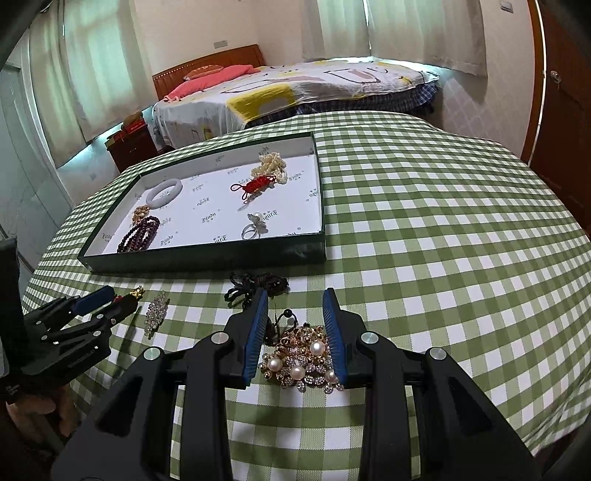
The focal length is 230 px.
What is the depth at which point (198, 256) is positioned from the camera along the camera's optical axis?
185 mm

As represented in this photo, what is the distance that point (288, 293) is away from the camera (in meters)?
0.175

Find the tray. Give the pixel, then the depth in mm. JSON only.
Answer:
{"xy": [207, 255], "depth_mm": 183}

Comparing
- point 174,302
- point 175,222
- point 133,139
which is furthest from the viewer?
point 133,139

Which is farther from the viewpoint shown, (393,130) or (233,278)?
(393,130)

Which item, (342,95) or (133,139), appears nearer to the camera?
(342,95)

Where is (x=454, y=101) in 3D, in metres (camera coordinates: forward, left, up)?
(1.065, -1.097, 0.946)

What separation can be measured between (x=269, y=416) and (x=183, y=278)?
0.149 metres

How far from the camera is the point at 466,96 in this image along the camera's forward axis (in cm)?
97.2

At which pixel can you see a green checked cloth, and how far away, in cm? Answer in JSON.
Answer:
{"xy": [443, 229], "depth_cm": 19.0}

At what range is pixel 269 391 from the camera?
0.123 metres

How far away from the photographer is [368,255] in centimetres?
18.7

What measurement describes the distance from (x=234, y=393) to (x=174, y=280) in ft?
0.417

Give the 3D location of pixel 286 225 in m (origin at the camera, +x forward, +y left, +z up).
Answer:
(0.227, 0.009, 0.013)

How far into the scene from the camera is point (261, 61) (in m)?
2.244

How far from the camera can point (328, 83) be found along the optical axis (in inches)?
27.21

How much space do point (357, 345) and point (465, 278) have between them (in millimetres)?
141

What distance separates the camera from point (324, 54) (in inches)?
60.58

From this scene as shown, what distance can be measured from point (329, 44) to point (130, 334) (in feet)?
7.251
